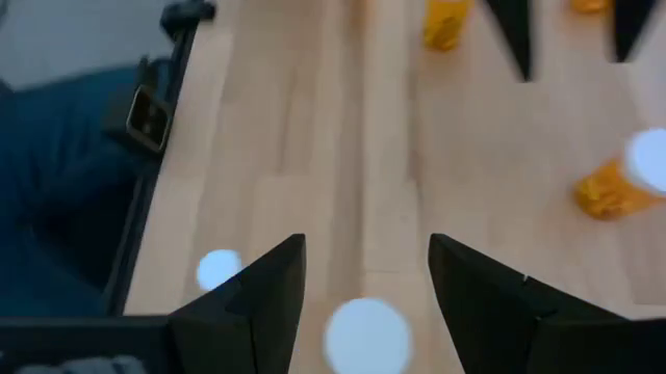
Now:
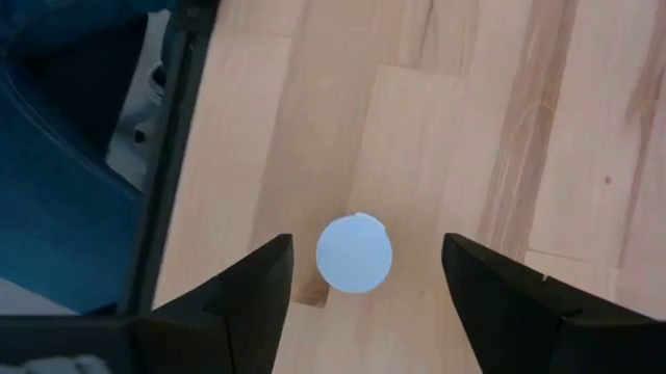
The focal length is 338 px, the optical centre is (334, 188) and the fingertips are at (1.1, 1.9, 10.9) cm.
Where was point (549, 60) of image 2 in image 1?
[355, 150]
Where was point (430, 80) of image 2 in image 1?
[288, 179]
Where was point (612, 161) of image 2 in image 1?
[404, 206]
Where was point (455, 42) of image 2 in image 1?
[300, 154]
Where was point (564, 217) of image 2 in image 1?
[383, 246]
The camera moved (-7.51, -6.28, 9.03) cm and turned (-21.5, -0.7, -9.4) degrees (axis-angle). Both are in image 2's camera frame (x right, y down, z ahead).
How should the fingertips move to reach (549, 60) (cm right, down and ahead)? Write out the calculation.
Match in image 1: (355, 150)
Lens distortion: small
With the camera's turn undone = (355, 150) rotated by (21.5, 0.7, 9.4) degrees = (380, 15)
Shift in x = 380 - 549 = -169 px
Pixels from centre = 380 - 334 = 46 px
Depth = (focal length * move right - pixels from centre * move ahead) / shift = (338 * (-7.51) - 46 * 9.03) / (-169) = (-2538.38 - 415.38) / (-169) = -2953.76 / (-169) = 17.5 cm
Right of the camera ~ 11.3 cm
Down from the camera ~ -6.7 cm
Offset = (right, down, depth) - fingertips = (11.3, -6.7, 17.5) - (1.1, 1.9, 10.9) = (10.2, -8.6, 6.6) cm
If I closed now, would that point be between the fingertips? no
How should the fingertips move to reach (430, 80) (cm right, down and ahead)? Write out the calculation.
Match in image 1: (288, 179)
Lens distortion: small
With the camera's turn undone = (288, 179) rotated by (21.5, 0.7, 9.4) degrees = (302, 37)
Shift in x = 302 - 430 = -128 px
Pixels from centre = 302 - 334 = -32 px
Depth = (focal length * move right - pixels from centre * move ahead) / shift = (338 * (-7.51) - (-32) * 9.03) / (-128) = (-2538.38 - (-288.96)) / (-128) = -2249.42 / (-128) = 17.6 cm
Right of the camera = (x - centre x) * depth / focal length = (430 - 334) * 17.6 / 338 = 5.0 cm
Down from the camera = (y - centre y) * depth / focal length = (80 - 188) * 17.6 / 338 = -5.6 cm
Offset = (right, down, depth) - fingertips = (5.0, -5.6, 17.6) - (1.1, 1.9, 10.9) = (3.9, -7.5, 6.7) cm
If I closed now, would that point be between the fingertips? no
